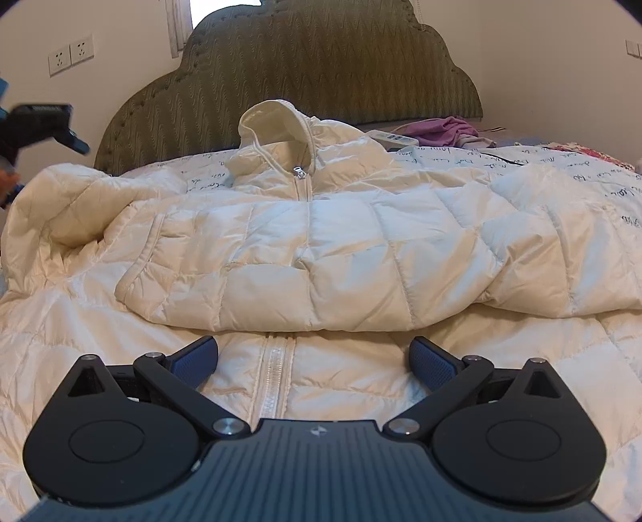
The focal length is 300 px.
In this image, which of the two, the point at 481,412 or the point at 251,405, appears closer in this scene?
the point at 481,412

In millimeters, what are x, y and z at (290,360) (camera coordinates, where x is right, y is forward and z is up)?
(-13, 137, -43)

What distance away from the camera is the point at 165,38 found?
690 millimetres

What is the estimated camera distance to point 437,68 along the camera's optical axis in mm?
1258

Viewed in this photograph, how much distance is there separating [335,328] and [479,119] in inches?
81.53

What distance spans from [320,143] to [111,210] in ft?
0.855

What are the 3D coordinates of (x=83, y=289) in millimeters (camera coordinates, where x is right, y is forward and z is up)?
(-194, 191, -17)

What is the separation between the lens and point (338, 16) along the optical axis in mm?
893

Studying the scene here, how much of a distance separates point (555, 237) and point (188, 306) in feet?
0.735

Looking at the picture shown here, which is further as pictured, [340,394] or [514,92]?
[514,92]

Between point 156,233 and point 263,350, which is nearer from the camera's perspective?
point 263,350

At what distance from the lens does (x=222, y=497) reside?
3.6 centimetres

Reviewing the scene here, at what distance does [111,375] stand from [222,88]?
3.408 ft

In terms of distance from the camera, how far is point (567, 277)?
0.413 feet

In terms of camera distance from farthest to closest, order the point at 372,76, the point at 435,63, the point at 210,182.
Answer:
the point at 435,63
the point at 372,76
the point at 210,182

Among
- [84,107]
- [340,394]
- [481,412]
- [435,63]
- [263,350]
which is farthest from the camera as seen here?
[435,63]

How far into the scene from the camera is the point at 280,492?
3.9 cm

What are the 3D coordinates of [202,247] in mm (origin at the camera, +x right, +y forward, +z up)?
(-82, 202, 16)

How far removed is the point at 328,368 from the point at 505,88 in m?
2.131

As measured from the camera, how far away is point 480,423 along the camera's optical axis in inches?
2.07

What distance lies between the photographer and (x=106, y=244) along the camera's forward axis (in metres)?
0.259

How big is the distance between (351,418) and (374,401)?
0.039ft

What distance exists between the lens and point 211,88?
32.41 inches
